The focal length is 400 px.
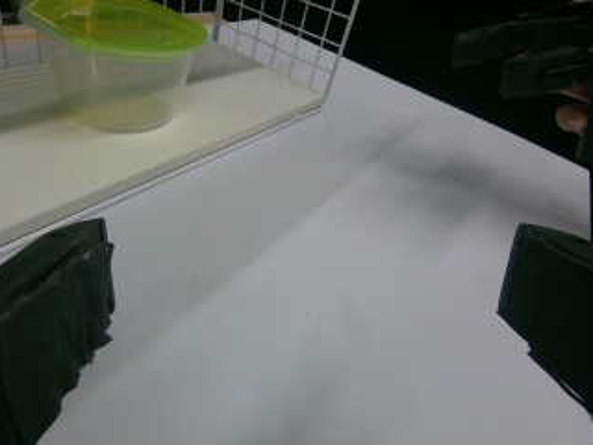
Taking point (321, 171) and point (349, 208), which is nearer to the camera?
point (349, 208)

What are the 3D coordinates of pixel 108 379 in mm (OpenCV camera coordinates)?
(-74, 62, 152)

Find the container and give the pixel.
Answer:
[115,62]

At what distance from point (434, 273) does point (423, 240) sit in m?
0.032

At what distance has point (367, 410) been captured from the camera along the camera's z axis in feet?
0.577

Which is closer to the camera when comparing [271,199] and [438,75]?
[271,199]

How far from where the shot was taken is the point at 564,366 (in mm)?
81

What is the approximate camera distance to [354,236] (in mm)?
270

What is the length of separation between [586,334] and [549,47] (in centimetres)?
30.6

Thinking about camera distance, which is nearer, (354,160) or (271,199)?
(271,199)

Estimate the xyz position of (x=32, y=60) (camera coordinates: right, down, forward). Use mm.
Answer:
(-208, -128, 299)

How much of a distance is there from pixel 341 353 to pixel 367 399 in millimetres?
24

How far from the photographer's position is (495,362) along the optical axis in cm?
22.0

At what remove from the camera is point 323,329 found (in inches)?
8.00

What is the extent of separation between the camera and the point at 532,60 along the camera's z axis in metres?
0.242

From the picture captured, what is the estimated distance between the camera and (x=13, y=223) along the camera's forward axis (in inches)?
7.00

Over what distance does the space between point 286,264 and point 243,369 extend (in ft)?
0.239

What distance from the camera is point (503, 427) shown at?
0.625ft
